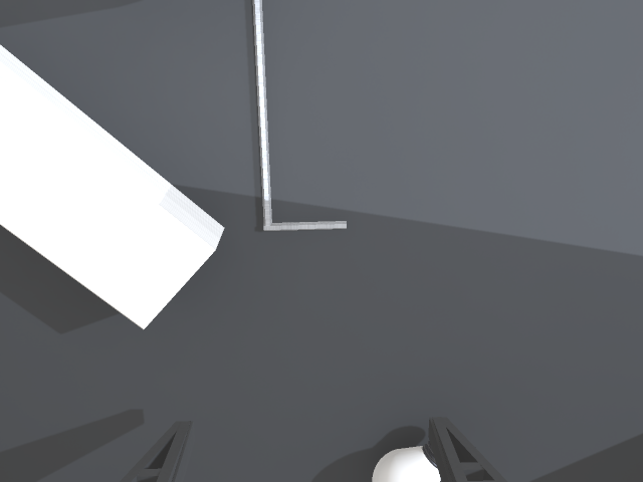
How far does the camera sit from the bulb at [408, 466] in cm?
24.0
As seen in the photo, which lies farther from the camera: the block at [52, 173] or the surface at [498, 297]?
surface at [498, 297]
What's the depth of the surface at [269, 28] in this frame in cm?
20.8
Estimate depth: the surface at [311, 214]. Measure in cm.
22.8
